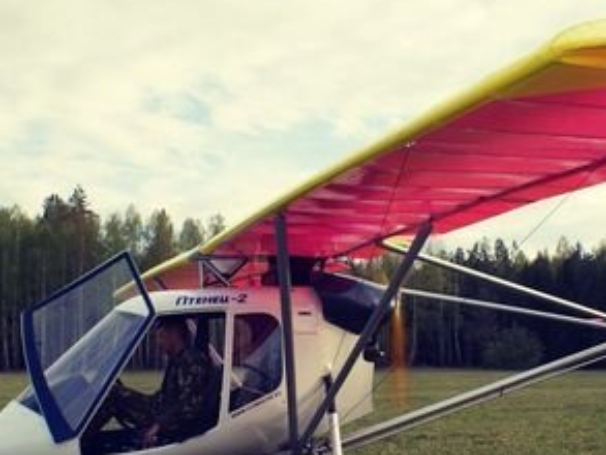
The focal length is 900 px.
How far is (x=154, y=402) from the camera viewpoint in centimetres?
829

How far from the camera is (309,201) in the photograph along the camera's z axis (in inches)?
299

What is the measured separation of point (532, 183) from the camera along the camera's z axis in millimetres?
7049

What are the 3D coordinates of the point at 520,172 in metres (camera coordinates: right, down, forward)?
(1.62, -0.41, 6.70)

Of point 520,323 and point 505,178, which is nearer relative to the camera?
point 505,178

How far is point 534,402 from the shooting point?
22.7 metres

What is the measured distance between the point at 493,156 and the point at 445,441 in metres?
9.11

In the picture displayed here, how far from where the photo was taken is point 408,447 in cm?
1362

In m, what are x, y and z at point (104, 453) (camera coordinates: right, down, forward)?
(-1.71, 1.96, 7.79)

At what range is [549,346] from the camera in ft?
186

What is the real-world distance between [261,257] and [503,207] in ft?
9.71

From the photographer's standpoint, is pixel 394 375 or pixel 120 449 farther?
pixel 394 375

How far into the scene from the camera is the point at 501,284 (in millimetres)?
9035

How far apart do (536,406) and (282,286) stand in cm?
1492

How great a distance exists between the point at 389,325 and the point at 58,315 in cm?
357

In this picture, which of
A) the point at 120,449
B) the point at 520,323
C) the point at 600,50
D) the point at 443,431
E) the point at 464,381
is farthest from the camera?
the point at 520,323

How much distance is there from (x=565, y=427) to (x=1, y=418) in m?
11.2

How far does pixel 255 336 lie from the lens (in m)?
8.73

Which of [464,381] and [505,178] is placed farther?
[464,381]

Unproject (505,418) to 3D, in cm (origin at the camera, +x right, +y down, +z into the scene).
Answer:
(417, 393, 1811)

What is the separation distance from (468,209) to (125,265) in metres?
3.05

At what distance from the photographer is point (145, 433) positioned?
26.3ft

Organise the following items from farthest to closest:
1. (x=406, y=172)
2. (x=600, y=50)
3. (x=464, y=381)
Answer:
(x=464, y=381) → (x=406, y=172) → (x=600, y=50)
